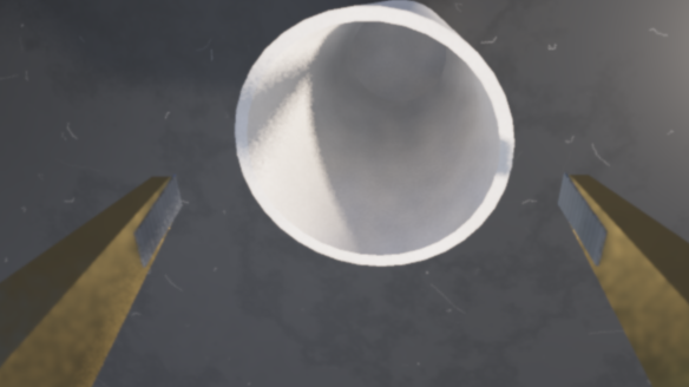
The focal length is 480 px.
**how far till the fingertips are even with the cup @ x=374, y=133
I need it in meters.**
0.081 m.

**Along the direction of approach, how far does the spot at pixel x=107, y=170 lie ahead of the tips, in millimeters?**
134 mm.

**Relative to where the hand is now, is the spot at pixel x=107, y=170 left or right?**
Left.

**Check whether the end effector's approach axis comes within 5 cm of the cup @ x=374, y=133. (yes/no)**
Yes.

